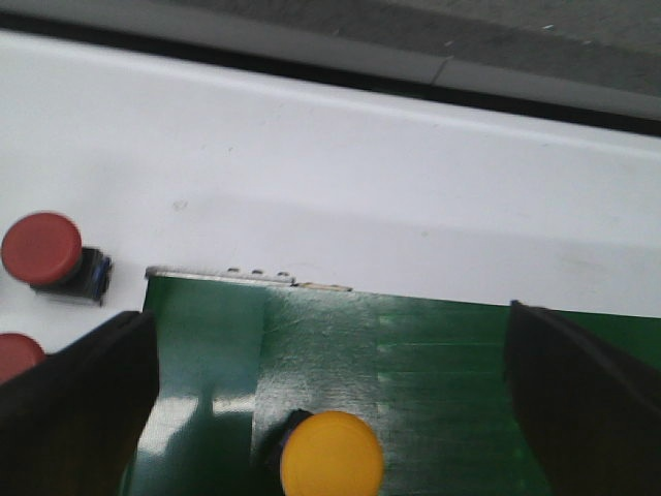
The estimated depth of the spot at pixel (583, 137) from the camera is 0.435 metres.
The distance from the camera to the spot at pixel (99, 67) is 0.381 metres.
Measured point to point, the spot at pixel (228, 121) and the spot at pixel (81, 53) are 0.121 metres apart.
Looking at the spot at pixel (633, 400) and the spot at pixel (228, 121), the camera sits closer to the spot at pixel (633, 400).
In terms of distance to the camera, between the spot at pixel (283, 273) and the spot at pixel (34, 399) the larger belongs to the spot at pixel (283, 273).
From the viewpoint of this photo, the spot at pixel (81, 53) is 0.383 metres away.
